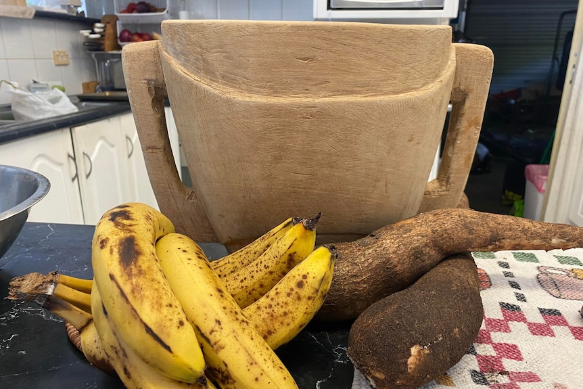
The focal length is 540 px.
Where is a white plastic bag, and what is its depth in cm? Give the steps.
Position in the image: (40, 104)
Endpoints: (12, 103), (78, 109)
Size in pixels = sqrt((78 - 12)**2 + (109 - 103)**2) = 66 px
True size ~ 28.0 cm
Depth = focal length * true size / size in pixels = 540 * 28.0 / 66 = 229.1 cm
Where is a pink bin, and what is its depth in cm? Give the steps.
Position in the image: (534, 189)
Endpoints: (531, 218), (538, 164)
Size in pixels = sqrt((538 - 531)**2 + (218 - 164)**2) = 54 px
True size ~ 28.0 cm
Depth = focal length * true size / size in pixels = 540 * 28.0 / 54 = 280.0 cm
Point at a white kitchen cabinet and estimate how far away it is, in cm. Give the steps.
Position in the image: (101, 166)
Endpoints: (98, 220), (99, 120)
Size in pixels = sqrt((99 - 98)**2 + (220 - 120)**2) = 100 px
True size ~ 45.7 cm
Depth = focal length * true size / size in pixels = 540 * 45.7 / 100 = 246.8 cm
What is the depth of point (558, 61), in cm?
267.3
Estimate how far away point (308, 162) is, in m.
1.038
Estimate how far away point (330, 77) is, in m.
0.997
